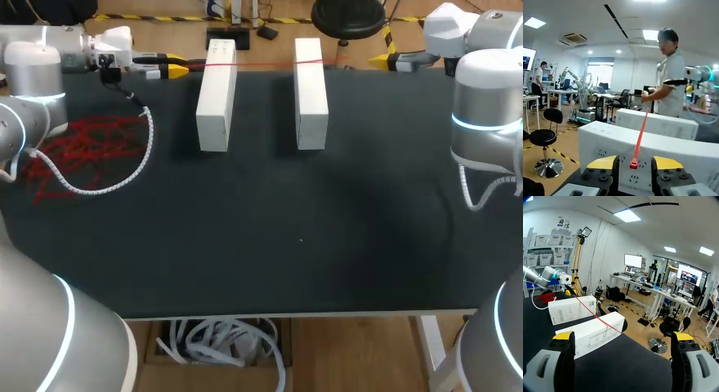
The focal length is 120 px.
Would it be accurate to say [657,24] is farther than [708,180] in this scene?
Yes

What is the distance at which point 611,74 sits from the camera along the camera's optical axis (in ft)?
18.120

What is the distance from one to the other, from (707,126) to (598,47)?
4.443 metres

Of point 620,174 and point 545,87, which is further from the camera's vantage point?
point 545,87

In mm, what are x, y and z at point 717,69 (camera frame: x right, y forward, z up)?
(521, 480, 171)

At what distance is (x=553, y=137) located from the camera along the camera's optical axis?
103.1 cm

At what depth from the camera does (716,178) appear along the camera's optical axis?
0.348 ft

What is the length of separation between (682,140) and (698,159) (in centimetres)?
5.8

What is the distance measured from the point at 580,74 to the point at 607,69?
5.198ft

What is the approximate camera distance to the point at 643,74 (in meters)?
5.144

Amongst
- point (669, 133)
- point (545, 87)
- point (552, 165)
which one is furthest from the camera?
point (545, 87)

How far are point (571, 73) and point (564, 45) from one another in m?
2.645

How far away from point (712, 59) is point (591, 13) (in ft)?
14.526

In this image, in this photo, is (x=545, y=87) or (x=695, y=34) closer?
(x=695, y=34)

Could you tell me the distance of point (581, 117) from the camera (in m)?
2.646

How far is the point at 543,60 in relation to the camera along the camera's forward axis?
3.723 meters

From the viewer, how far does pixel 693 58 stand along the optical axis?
13.050ft

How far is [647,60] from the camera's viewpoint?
5.033 metres

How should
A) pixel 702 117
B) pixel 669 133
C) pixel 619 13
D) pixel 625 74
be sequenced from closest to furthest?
1. pixel 669 133
2. pixel 702 117
3. pixel 619 13
4. pixel 625 74

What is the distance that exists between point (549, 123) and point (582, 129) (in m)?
2.826

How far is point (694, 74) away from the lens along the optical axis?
49.7cm

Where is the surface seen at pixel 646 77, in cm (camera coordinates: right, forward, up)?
(113.4, 510.9, 93.9)

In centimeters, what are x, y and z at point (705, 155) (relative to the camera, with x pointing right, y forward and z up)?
(11.9, 12.1, -8.1)
